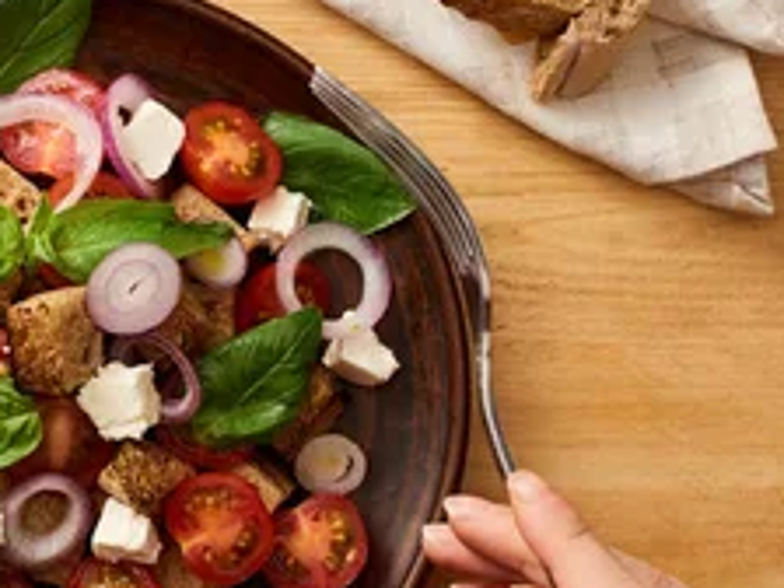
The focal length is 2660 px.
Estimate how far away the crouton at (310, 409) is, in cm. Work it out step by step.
Edges: (334, 375), (283, 459)
Actual size ≈ 2.8 cm
Apparent size = √((334 - 283)² + (459 - 375)²) = 98 px
Distance from the camera = focal length × actual size / apparent size = 2660 × 2.8 / 98 = 76.0 cm
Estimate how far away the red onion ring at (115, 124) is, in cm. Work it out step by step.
Edges: (127, 73), (137, 194)
Actual size ≈ 3.4 cm
Apparent size = √((137 - 127)² + (194 - 73)²) = 121 px
Distance from the camera = focal length × actual size / apparent size = 2660 × 3.4 / 121 = 74.7 cm
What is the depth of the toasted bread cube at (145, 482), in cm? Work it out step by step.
Edges: (113, 453), (169, 495)
Actual size ≈ 2.0 cm
Apparent size = √((169 - 113)² + (495 - 453)²) = 70 px
Distance from the camera = focal length × actual size / apparent size = 2660 × 2.0 / 70 = 76.0 cm
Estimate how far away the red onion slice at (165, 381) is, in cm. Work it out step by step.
Edges: (130, 336), (191, 420)
Actual size ≈ 2.9 cm
Apparent size = √((191 - 130)² + (420 - 336)²) = 104 px
Distance from the camera = focal length × actual size / apparent size = 2660 × 2.9 / 104 = 74.2 cm
